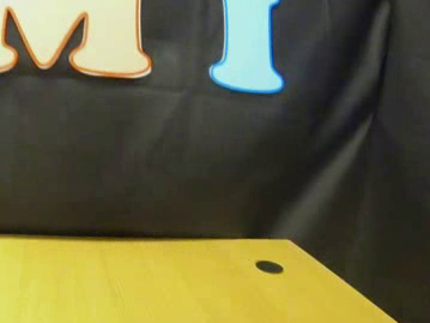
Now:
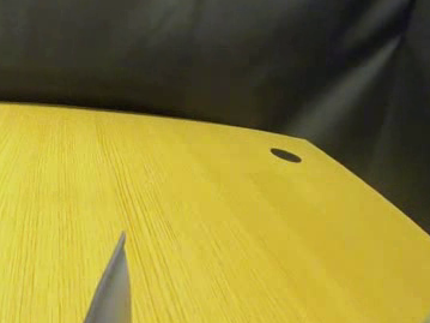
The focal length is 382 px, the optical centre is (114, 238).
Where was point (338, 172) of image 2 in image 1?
[318, 275]
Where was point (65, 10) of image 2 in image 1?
[64, 149]
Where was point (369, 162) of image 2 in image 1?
[347, 255]
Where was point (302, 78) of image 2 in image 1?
[281, 185]
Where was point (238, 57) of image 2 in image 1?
[222, 176]
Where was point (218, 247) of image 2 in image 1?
out of view
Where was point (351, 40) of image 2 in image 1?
[324, 139]
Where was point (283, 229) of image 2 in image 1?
out of view
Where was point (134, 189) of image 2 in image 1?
out of view
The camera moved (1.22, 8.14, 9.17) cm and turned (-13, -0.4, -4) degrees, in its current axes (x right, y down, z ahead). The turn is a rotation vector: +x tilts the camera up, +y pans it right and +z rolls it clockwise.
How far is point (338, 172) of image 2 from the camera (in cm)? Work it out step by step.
In image 1: (318, 275)
Lens distortion: too large to triangulate
Depth by eye ≈ 55.0 cm
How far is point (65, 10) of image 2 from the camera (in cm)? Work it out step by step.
In image 1: (64, 149)
Lens distortion: too large to triangulate
Depth by eye ≈ 49.1 cm
